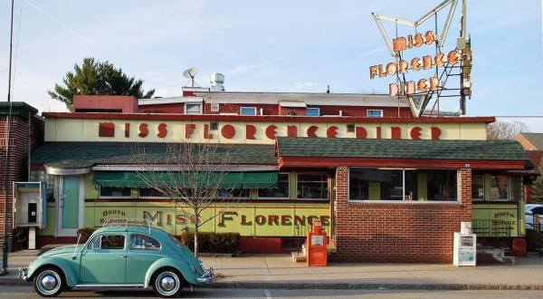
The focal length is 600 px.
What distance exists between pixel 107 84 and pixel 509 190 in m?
37.1

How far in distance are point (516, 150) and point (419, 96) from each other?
41.1ft

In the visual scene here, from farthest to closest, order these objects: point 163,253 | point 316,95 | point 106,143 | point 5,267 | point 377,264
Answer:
point 316,95 → point 106,143 → point 377,264 → point 5,267 → point 163,253

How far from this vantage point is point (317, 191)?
20594mm

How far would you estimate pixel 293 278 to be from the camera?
1509 cm

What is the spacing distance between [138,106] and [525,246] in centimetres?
2064

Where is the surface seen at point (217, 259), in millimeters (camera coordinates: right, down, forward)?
(-1657, 3384, 18516)

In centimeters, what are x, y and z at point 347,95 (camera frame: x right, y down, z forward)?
(399, -281, 3139)

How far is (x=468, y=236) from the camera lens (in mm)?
17594

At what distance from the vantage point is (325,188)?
811 inches

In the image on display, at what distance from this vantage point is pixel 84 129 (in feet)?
70.6

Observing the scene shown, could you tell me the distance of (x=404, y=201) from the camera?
60.0 feet

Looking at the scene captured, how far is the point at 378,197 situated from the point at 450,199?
222 cm

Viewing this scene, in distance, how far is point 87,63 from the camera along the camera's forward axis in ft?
164

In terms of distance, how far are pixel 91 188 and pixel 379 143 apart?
958cm

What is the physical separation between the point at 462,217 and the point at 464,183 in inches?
40.2

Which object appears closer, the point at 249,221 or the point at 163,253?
the point at 163,253

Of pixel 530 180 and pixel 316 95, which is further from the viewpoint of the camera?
pixel 316 95

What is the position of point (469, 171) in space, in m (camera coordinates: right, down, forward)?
(6.03, 0.68, 18.36)

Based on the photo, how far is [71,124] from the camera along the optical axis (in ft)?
70.5

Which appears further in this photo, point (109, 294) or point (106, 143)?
point (106, 143)

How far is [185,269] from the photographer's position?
12.6 m

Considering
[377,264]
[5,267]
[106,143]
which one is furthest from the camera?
[106,143]
